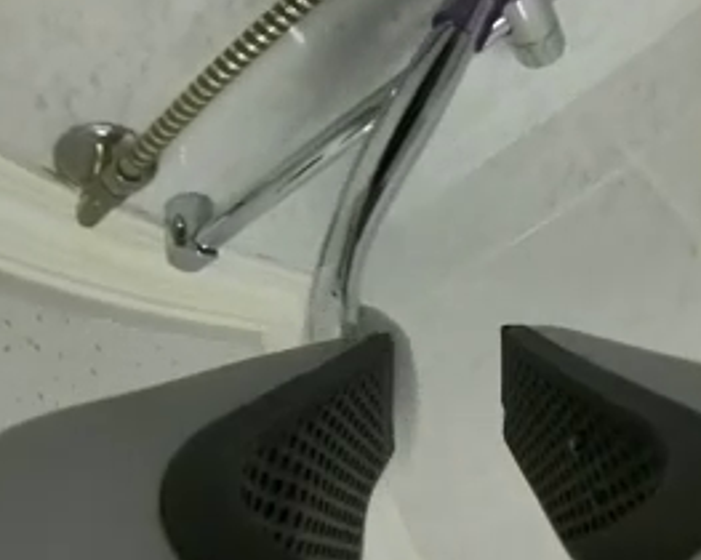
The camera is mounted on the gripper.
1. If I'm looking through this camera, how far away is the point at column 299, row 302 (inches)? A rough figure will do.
20 inches
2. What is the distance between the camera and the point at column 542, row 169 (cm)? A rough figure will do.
39 centimetres
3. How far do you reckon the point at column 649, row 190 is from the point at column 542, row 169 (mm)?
117 millimetres
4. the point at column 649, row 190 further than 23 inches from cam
No
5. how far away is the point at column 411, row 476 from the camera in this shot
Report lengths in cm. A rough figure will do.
45 centimetres
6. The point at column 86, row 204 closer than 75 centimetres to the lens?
Yes
